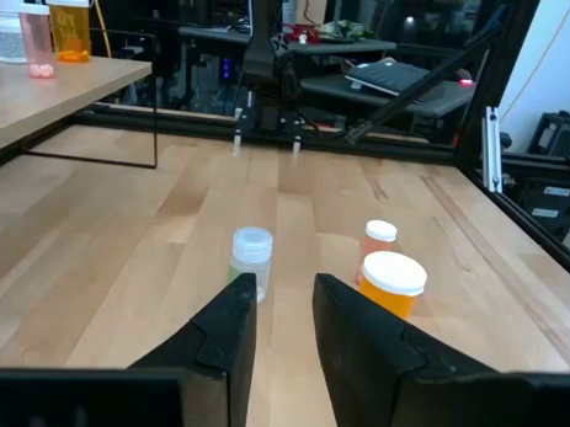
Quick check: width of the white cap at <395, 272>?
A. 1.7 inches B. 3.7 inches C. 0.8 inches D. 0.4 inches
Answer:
A
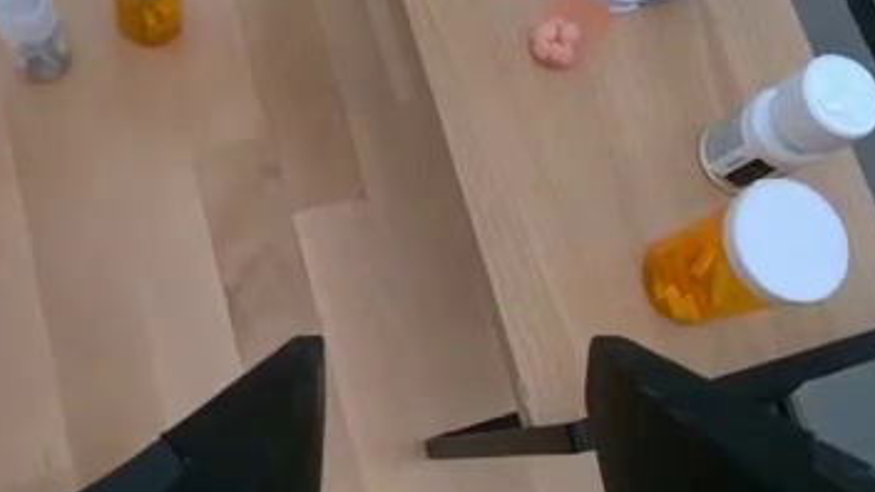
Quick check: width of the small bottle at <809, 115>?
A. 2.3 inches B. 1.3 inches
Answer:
B
